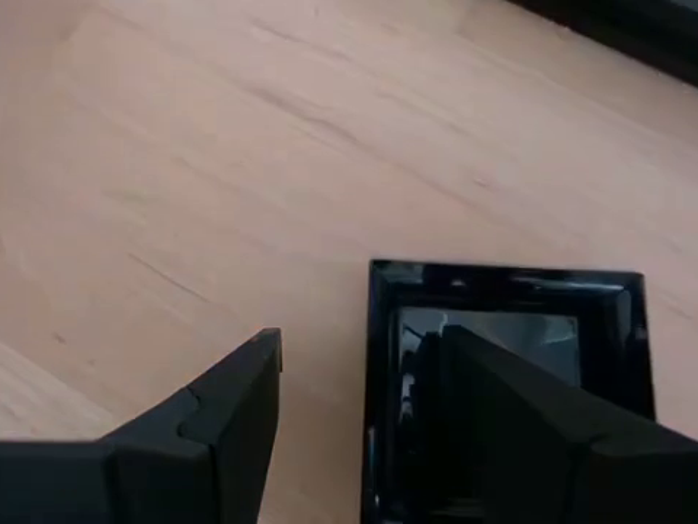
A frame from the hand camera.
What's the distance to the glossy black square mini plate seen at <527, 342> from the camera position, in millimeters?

106 mm.

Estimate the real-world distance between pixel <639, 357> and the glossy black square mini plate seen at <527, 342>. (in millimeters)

25 mm.

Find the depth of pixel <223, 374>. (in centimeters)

8 cm.

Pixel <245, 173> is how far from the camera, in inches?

5 in.

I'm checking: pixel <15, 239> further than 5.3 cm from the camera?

Yep.

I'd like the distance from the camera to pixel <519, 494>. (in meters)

0.08 m.

